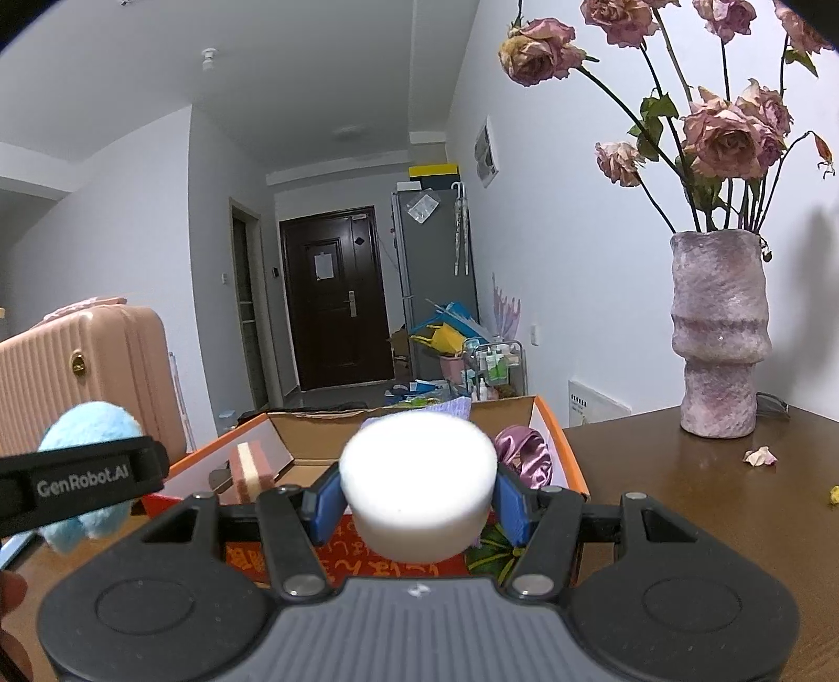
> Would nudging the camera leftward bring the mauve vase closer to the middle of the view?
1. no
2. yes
1. no
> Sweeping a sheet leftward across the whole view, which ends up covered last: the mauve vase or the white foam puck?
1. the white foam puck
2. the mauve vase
1. the white foam puck
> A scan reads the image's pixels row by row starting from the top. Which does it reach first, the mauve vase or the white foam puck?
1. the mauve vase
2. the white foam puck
1. the mauve vase
